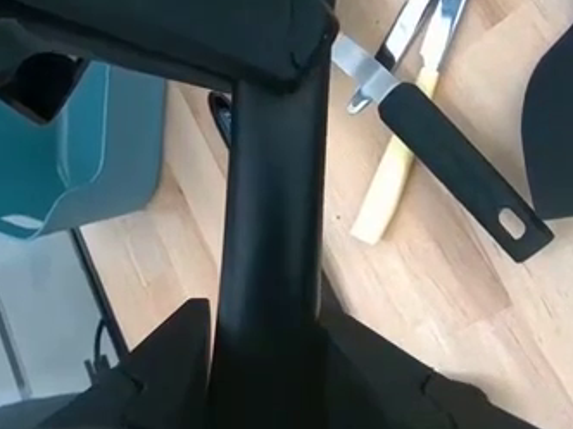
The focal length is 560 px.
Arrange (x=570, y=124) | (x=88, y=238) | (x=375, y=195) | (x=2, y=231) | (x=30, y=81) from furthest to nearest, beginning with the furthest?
(x=88, y=238) > (x=2, y=231) > (x=375, y=195) > (x=570, y=124) > (x=30, y=81)

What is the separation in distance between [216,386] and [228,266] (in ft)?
0.061

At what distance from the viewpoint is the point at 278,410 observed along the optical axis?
0.275ft

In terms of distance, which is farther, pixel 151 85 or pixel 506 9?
pixel 151 85

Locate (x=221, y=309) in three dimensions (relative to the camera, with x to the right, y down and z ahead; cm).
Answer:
(-1.0, 1.5, 8.7)

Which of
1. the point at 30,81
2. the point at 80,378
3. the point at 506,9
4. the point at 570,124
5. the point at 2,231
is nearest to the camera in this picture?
the point at 30,81

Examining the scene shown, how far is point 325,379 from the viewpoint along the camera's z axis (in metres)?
0.091

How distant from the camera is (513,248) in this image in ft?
0.977

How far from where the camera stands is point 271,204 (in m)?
0.085

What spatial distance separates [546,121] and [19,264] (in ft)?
7.443

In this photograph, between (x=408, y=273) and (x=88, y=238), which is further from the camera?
(x=88, y=238)

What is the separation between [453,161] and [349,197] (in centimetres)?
8.5

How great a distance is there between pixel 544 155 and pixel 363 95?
0.398ft

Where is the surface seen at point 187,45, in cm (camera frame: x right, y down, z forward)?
(-1.4, -2.4, 8.0)

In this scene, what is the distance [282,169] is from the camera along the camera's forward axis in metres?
0.085

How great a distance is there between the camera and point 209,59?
0.082 metres

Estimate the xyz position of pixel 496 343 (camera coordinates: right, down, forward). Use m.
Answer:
(0.119, 0.075, 0.337)

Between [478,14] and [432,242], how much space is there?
0.435ft

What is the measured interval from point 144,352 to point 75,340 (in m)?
2.121

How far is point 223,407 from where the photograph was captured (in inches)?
3.30

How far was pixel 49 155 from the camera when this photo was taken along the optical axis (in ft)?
1.807

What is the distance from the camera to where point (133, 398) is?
2.50 inches

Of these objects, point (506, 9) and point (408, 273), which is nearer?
point (506, 9)
